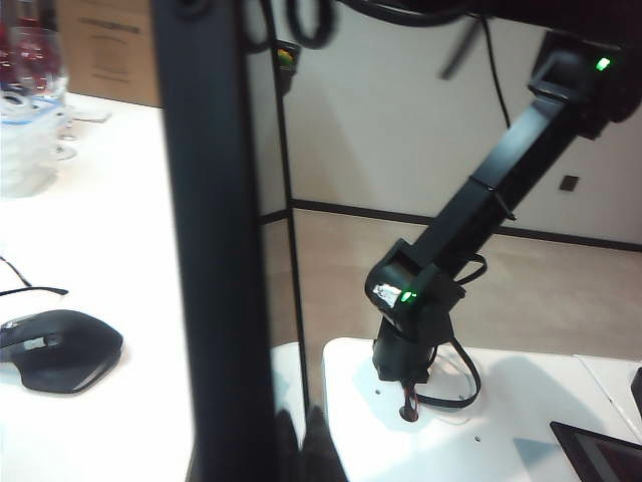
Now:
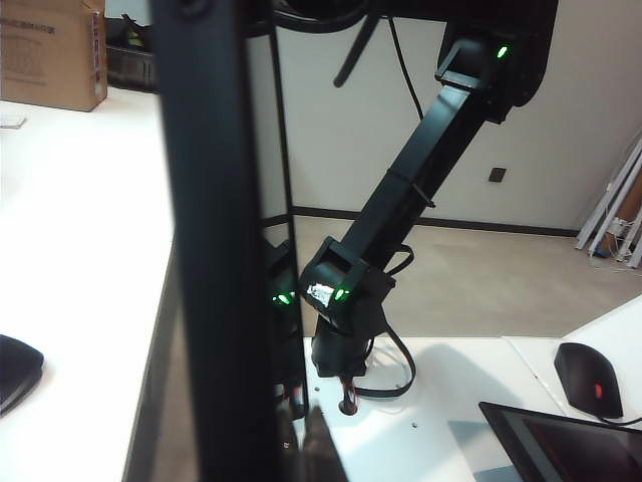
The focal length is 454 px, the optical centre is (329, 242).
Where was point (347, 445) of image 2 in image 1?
[407, 451]
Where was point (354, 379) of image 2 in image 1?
[416, 385]
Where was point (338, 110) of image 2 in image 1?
[403, 112]
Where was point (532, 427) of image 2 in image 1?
[606, 452]
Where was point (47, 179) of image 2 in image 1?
[129, 171]
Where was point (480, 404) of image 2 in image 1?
[552, 423]
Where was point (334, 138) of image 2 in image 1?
[397, 140]
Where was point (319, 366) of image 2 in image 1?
[380, 369]
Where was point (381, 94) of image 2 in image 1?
[449, 97]
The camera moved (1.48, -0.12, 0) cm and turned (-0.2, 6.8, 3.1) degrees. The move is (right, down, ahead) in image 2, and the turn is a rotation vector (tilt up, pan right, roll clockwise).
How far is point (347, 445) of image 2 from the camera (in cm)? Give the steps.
Same point in image 1: (407, 451)
Lens distortion: small
Without the rotation = (407, 451) rotated by (0.2, -6.8, -3.1) degrees = (363, 443)
Parallax in x = 363 − 347 = 16 px
Pixels from centre = 363 − 329 = 34 px
Depth = (focal length × move right − pixels from centre × move ahead) ÷ parallax = (454 × 1.48 − 34 × 0) ÷ 16 = (671.92 − 0) ÷ 16 = 671.92 ÷ 16 = 42.0 cm
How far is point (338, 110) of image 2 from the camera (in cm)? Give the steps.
Same point in image 1: (403, 112)
Lens distortion: small
Without the rotation = (403, 112) rotated by (0.2, -6.8, -3.1) degrees = (341, 109)
Parallax in x = 341 − 338 = 3 px, too small to triangulate
Depth ≈ 217.8 cm
